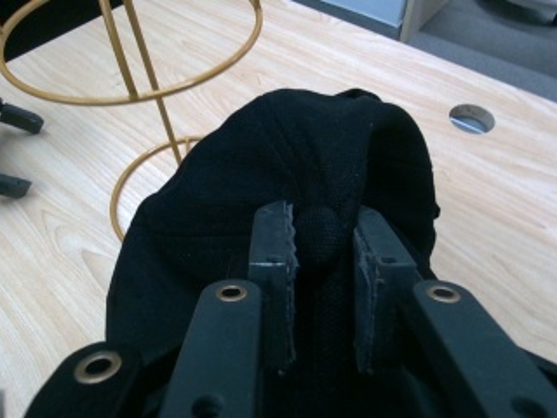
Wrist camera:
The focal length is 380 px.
Query: For this image, is the camera closer to the point at (0, 108) or not, when compared with the point at (409, 201)? Reply YES or NO.
Result: NO
Query: For the log: distance between the point at (0, 108) and the point at (261, 117)?
Result: 41.3 cm
Query: please estimate depth for the point at (446, 79)
Result: 46.6 cm
Query: Estimate the true distance between the point at (98, 218) and the point at (446, 79).
Result: 43.1 cm
